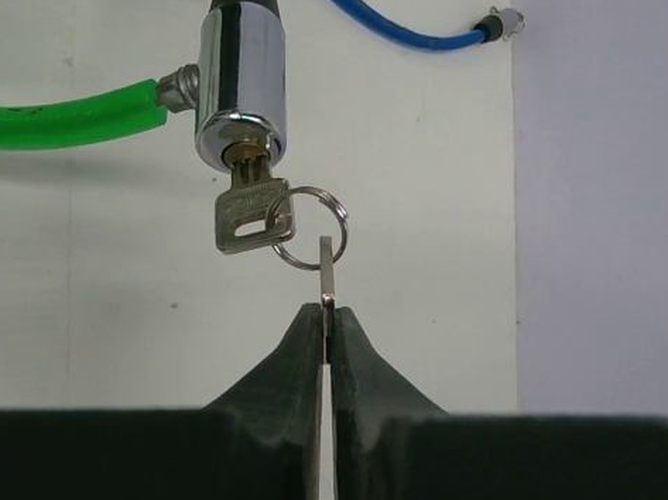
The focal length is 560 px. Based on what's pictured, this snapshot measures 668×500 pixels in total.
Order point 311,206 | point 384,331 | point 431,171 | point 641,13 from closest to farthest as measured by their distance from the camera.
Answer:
point 311,206 < point 384,331 < point 431,171 < point 641,13

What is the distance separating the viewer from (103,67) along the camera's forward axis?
0.268 metres

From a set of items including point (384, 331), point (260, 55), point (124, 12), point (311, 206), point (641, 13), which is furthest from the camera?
point (641, 13)

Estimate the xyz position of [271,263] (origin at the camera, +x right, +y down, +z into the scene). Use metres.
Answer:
(-0.038, 0.008, 0.343)

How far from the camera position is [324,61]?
38.1cm

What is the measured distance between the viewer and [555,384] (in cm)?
55.7

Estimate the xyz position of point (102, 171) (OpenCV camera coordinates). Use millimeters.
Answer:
(-112, -38, 266)

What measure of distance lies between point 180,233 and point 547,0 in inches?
18.71

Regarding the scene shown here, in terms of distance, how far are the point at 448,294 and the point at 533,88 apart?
25.0 cm

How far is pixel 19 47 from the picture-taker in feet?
0.786

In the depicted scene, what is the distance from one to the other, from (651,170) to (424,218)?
0.220 m

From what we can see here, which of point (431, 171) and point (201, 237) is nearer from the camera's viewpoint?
point (201, 237)

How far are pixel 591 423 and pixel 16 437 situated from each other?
3.6cm

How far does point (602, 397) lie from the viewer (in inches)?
20.70

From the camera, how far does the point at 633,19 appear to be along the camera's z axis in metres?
0.510

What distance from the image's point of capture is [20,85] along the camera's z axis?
0.786ft

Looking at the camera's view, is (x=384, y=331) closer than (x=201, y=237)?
No

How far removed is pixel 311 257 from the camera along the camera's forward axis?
14.43 inches

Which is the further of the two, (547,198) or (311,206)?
(547,198)

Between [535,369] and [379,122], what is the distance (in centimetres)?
31.8

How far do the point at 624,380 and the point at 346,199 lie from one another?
32.7cm

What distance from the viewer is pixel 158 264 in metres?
0.286

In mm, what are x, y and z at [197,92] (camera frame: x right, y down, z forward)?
(-38, -43, 151)
